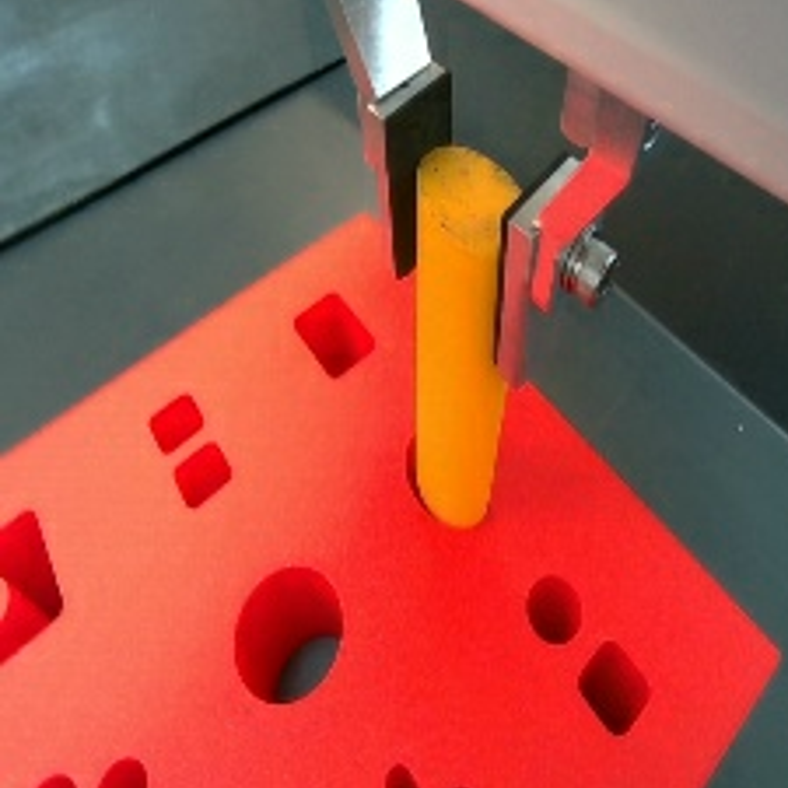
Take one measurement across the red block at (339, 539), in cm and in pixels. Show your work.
True span: about 22.4 cm
Edge pixels: (43, 539), (670, 539)
Span in the image = 670 - 43 = 627 px
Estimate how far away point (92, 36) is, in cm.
37.0
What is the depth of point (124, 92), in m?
0.38
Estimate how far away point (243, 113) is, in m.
0.41
